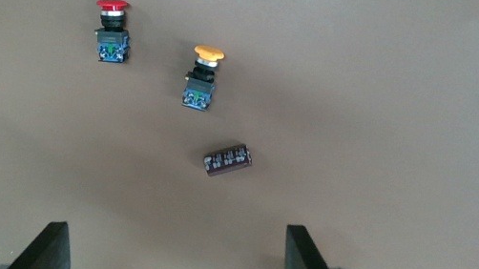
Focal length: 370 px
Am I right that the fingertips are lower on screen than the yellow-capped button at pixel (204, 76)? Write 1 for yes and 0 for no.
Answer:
1.
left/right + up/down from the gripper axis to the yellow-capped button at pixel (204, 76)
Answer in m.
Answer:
The sideways and vertical offset from the gripper's axis to the yellow-capped button at pixel (204, 76) is 0.013 meters to the right and 0.053 meters up.
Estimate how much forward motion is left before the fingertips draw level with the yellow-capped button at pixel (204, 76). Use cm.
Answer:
In the pointing direction, the distance still to close between the jaws and the yellow-capped button at pixel (204, 76) is 31.7 centimeters.
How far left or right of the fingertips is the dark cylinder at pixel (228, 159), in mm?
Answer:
The horizontal offset in the image from the tool tip to the dark cylinder at pixel (228, 159) is 45 millimeters to the right.
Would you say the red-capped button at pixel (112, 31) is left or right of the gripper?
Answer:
Measured against the claw, the red-capped button at pixel (112, 31) lies left.
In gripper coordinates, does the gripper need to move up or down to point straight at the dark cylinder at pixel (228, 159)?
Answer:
For pointing at the dark cylinder at pixel (228, 159), the required vertical shift in the gripper frame is down.
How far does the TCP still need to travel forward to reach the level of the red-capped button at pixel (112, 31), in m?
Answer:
In the gripper's forward direction, the gap from the tips to the red-capped button at pixel (112, 31) measures 0.324 meters.
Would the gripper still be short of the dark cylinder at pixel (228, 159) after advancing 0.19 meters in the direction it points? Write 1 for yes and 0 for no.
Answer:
1
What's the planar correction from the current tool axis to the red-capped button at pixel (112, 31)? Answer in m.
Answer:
In the gripper frame, pointing the fingers straight at the red-capped button at pixel (112, 31) calls for a shift of 0.106 meters to the left and 0.111 meters up.
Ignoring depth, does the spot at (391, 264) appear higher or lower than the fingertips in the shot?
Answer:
In the shot, the spot at (391, 264) appears lower than the fingertips.
